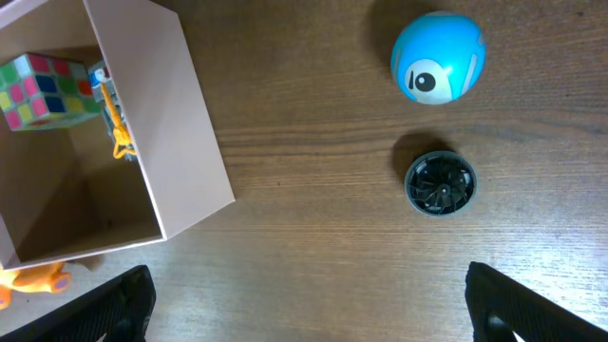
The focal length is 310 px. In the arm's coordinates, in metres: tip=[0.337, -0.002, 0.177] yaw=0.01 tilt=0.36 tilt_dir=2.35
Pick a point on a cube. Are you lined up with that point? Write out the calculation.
Cube: pixel (47, 100)
Where the gripper would land: (355, 174)
Error right in the picture ≈ -0.277 m
Error up in the picture ≈ 0.064 m
Picture right, in the arm's axes = (cos(yaw), sin(yaw)) = (cos(0.01), sin(0.01)) = (1.000, 0.010)
Picture up, in the arm's axes = (-sin(yaw), cos(yaw)) = (-0.010, 1.000)
Move = error right · picture right + error up · picture up = -0.277 · (1.000, 0.010) + 0.064 · (-0.010, 1.000) = (-0.278, 0.061) m
Target = tip + move = (0.337, -0.002) + (-0.278, 0.061) = (0.059, 0.059) m
Length of the move = √((-0.278)² + 0.061²) = 0.285 m
Lined up (within 0.02 m)? 0.285 ≥ 0.02, so no
